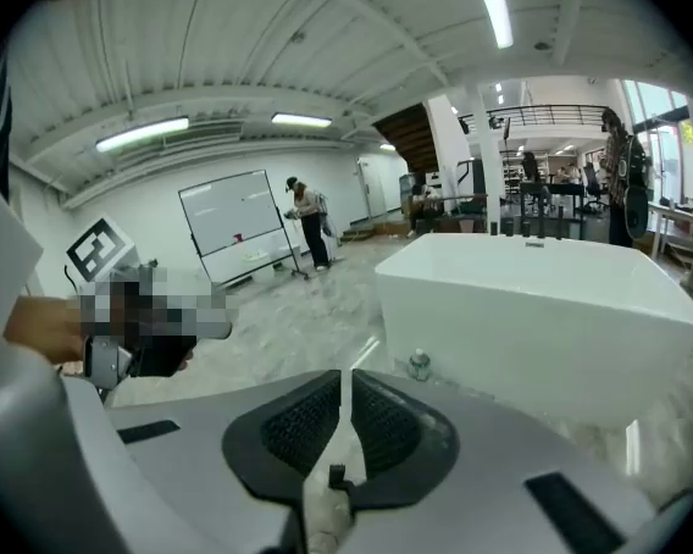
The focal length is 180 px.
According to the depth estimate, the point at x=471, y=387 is 0.739 meters from the camera.
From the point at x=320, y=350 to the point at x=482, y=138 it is 4.072 meters.
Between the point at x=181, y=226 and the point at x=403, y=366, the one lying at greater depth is the point at x=181, y=226.
